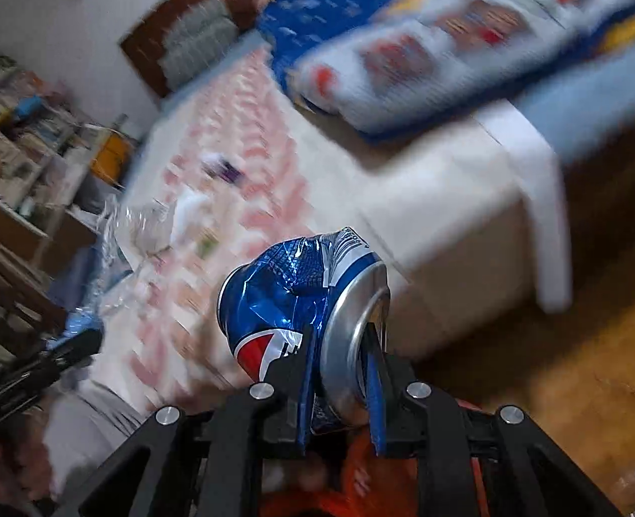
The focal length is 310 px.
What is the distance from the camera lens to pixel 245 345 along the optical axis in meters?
0.129

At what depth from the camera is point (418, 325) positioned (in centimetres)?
35.0

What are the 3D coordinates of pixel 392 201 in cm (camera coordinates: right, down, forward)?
(6.6, -5.1, 26.5)

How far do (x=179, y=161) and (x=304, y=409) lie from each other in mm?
804

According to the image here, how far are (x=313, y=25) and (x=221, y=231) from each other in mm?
605

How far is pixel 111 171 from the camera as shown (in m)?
1.432

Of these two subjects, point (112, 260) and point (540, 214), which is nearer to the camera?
point (540, 214)

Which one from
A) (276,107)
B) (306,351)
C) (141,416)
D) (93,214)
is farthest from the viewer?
(93,214)

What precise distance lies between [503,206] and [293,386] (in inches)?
10.12

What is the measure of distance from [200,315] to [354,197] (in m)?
0.217

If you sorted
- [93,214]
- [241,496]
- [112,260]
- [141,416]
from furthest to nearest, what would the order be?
[93,214] > [112,260] > [141,416] > [241,496]

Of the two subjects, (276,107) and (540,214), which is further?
(276,107)

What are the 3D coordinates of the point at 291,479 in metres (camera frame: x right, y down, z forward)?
(-0.061, 0.461, 0.523)

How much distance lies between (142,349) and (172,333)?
0.280 feet

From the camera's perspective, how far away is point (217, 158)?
0.570m

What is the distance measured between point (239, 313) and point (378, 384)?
0.075m

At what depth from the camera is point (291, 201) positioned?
361 millimetres

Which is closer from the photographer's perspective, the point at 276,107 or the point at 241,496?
the point at 241,496

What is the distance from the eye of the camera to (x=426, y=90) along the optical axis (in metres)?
0.253

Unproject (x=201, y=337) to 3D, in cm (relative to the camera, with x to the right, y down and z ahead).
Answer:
(-13.3, 8.9, 32.7)

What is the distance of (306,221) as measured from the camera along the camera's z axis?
12.29 inches

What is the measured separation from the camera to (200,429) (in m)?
0.069

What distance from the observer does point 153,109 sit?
6.162 ft
